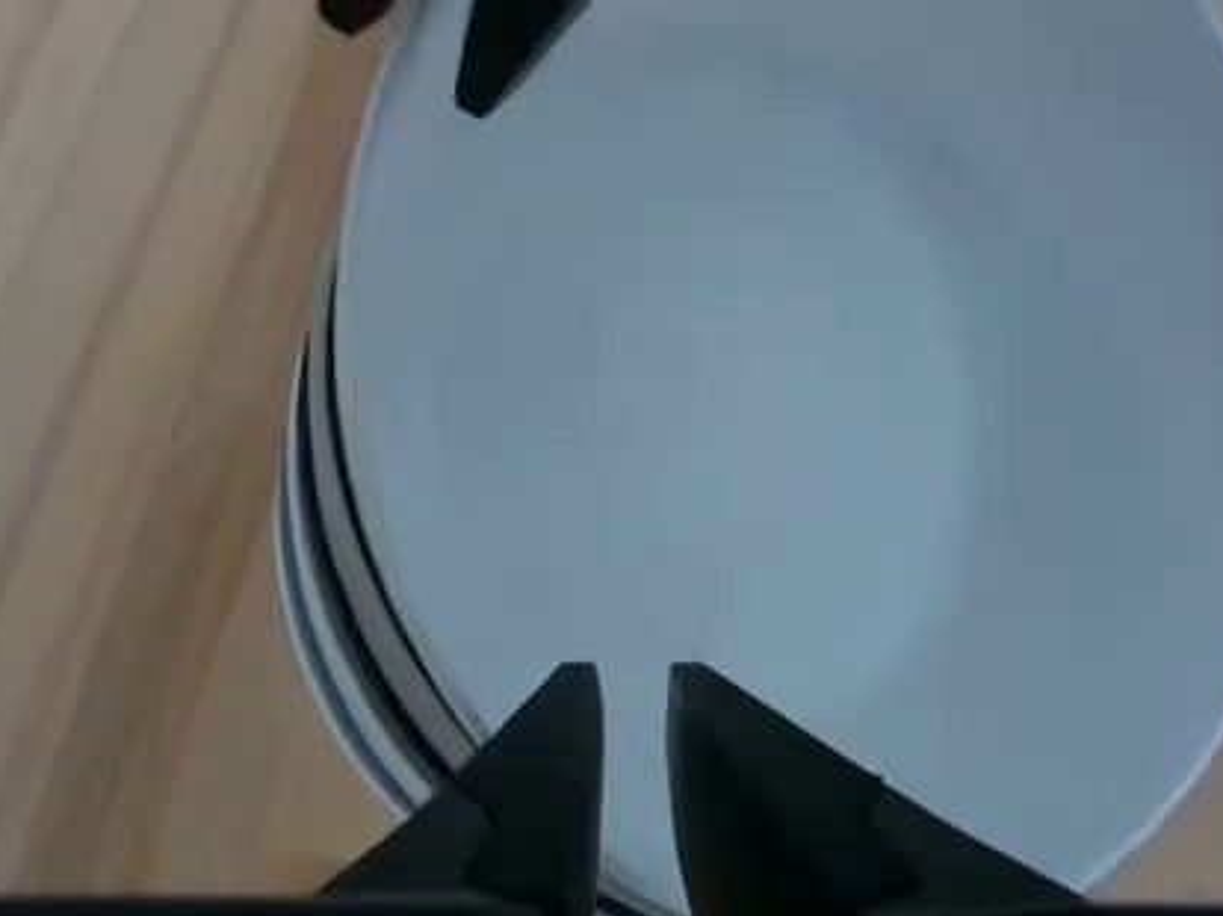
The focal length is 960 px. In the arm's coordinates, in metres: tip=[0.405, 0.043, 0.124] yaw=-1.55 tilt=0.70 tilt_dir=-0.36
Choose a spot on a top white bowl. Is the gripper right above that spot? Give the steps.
Top white bowl: at (822, 341)
Going straight down, the gripper lands at: (436, 772)
Offset right in the picture ≈ 0.045 m
Offset up in the picture ≈ 0.067 m
Picture right, in the arm's axes = (cos(yaw), sin(yaw)) = (cos(-1.55), sin(-1.55)) = (0.021, -1.000)
Picture up, in the arm's axes = (-sin(yaw), cos(yaw)) = (1.000, 0.021)
Move = offset right * picture right + offset up * picture up = 0.045 * (0.021, -1.000) + 0.067 * (1.000, 0.021) = (0.068, -0.044) m
Target = tip + move = (0.405, 0.043) + (0.068, -0.044) = (0.473, -0.001) m
Distance to move = sqrt(0.068^2 + (-0.044)^2) = 0.081 m
Lined up (within 0.02 m)? 0.081 >= 0.02, so no
